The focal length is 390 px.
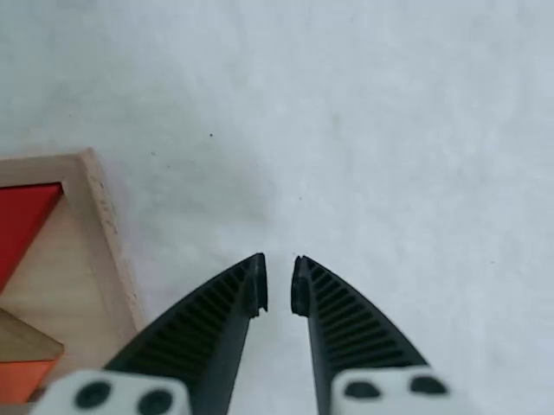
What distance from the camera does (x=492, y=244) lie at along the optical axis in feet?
0.458

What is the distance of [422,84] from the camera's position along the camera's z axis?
11.8 centimetres

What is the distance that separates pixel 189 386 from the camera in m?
0.076

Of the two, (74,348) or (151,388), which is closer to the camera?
(151,388)

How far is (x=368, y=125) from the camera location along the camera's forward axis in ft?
0.406

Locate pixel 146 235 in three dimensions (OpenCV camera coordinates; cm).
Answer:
(-5.2, 1.0, 14.5)

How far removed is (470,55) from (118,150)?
0.373ft

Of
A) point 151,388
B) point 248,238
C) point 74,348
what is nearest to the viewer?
point 151,388

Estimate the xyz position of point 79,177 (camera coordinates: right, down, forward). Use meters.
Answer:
(-0.067, -0.010, 0.126)

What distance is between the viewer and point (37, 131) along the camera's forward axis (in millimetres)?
128

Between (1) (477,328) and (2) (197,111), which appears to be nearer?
(2) (197,111)

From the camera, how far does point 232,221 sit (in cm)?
14.1

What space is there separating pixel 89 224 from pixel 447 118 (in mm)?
122

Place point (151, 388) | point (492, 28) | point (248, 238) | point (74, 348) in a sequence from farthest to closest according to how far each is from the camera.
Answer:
point (74, 348), point (248, 238), point (492, 28), point (151, 388)

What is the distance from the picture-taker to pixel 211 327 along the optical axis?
9.2cm

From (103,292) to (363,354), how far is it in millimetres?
103

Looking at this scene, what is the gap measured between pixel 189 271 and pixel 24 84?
8.2 centimetres

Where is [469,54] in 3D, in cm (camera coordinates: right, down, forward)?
(5.3, -4.4, 11.3)

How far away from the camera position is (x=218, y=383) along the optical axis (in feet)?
0.289

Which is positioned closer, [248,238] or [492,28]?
[492,28]

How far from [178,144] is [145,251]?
45mm

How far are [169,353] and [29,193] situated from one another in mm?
83

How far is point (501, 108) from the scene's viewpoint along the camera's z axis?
119mm
